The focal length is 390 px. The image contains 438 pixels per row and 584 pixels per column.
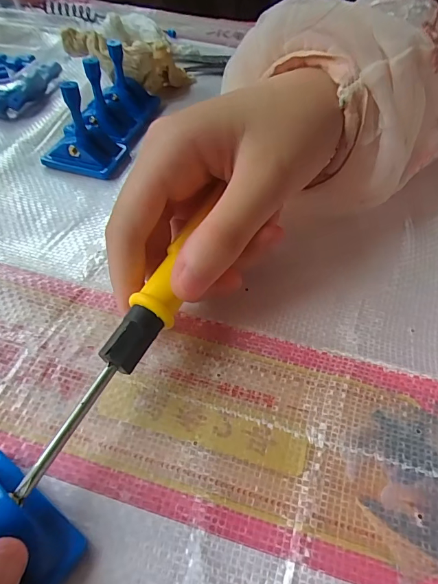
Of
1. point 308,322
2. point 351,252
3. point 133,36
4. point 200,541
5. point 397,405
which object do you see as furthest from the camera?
point 133,36

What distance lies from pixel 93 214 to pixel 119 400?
0.112 m

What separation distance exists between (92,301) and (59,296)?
14mm

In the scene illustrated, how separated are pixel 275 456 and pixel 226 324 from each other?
0.055m

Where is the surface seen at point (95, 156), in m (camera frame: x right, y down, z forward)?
(-0.074, -0.081, 0.232)

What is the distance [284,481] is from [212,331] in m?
0.062

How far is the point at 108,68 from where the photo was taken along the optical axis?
0.277 metres

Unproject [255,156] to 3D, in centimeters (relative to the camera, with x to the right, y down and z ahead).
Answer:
(1.3, -4.8, 13.6)

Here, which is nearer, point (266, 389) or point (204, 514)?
point (204, 514)

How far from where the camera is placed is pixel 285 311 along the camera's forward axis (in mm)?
173

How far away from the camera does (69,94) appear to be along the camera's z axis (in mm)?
213

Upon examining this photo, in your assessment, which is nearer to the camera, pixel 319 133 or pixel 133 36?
pixel 319 133

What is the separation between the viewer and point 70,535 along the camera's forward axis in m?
0.111

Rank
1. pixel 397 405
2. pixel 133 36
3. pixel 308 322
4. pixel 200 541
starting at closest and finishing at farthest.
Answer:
pixel 200 541 → pixel 397 405 → pixel 308 322 → pixel 133 36

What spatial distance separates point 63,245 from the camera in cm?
19.5

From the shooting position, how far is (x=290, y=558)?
113 millimetres

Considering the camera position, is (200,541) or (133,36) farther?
(133,36)

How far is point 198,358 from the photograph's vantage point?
6.10 inches

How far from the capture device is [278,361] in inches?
6.10

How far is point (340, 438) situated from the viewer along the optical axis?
0.443 ft

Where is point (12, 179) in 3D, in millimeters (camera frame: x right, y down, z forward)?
(-120, -65, 224)

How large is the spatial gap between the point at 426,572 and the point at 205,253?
0.116 metres
